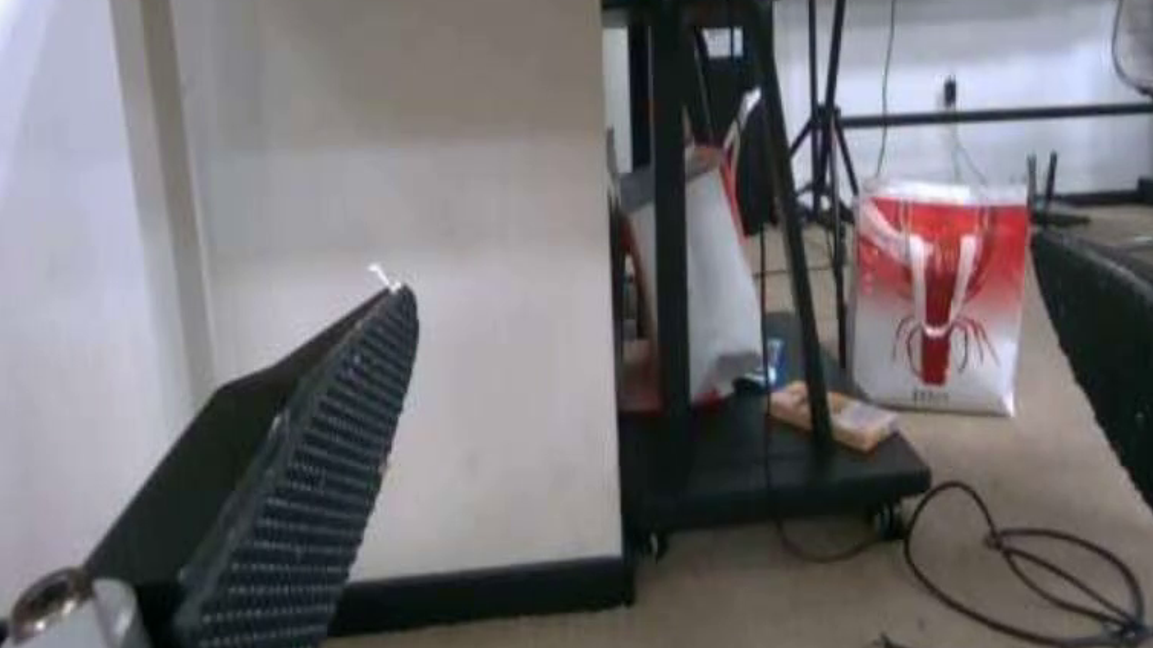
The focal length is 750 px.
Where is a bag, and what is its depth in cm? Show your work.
Pixel: (941, 252)
Endpoints: (853, 291), (1022, 301)
Apparent span = sqrt((1022 - 853)^2 + (301 - 291)^2) = 169 px
Actual span ≈ 29.2 cm
Depth = focal length * actual span / apparent span = 750 * 29.2 / 169 = 129.6 cm
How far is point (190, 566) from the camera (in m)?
0.065
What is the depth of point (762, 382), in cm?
122.5
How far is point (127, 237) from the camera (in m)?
0.777
